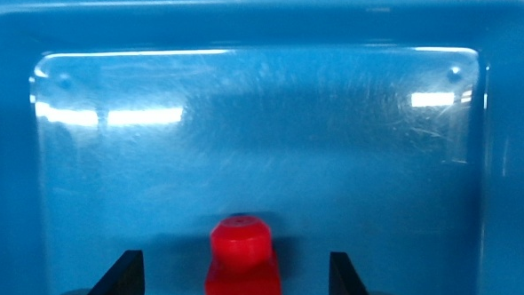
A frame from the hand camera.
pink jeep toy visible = false
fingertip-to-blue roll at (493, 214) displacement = blue roll not visible
